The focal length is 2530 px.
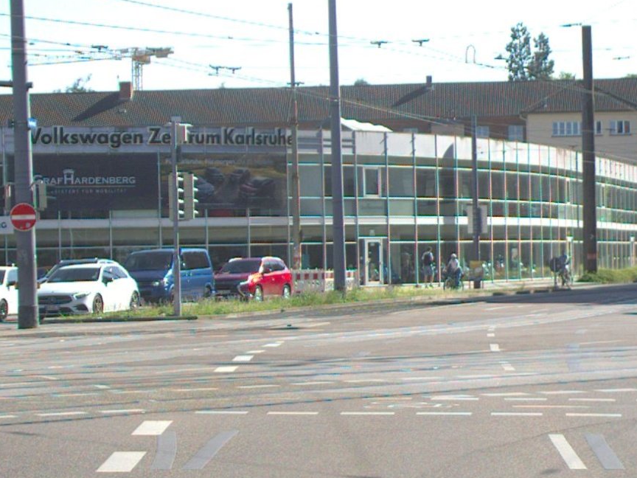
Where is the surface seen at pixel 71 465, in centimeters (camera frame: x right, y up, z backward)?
(-182, -166, -1864)

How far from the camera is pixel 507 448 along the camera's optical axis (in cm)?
1993

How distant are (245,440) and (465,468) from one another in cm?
258

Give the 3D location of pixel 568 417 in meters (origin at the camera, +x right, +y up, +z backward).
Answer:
(2.26, -1.60, -22.82)

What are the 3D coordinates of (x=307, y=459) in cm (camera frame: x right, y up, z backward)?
(-9, -166, -1910)

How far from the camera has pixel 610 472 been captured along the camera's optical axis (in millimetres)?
18086

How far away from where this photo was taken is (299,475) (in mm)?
17963

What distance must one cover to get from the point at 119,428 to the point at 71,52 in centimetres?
3420

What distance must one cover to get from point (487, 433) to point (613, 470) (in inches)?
125

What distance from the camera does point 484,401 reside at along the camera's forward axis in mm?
24656

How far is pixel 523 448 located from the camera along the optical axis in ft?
65.4

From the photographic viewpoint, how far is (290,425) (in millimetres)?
22064

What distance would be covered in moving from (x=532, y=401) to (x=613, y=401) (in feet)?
2.60

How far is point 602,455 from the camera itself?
19.4m

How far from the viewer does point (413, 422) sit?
22220mm

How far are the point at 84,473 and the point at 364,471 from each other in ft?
6.59

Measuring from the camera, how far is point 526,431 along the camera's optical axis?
70.9 ft
